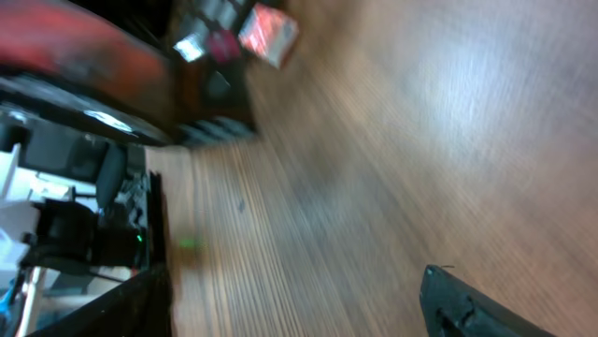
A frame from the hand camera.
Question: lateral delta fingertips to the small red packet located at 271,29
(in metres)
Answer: 0.030 metres to the left

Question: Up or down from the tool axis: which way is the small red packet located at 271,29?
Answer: up

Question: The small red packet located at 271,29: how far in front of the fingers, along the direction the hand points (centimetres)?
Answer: 30.2 centimetres

